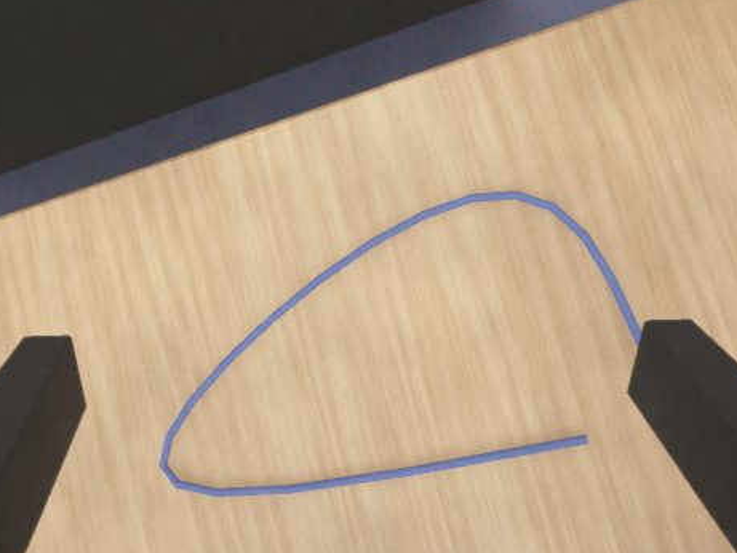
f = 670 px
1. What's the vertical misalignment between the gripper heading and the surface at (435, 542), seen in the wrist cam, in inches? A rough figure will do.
5 inches down
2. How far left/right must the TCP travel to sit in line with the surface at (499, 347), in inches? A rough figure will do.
2 inches right
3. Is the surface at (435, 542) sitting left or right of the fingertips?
Right
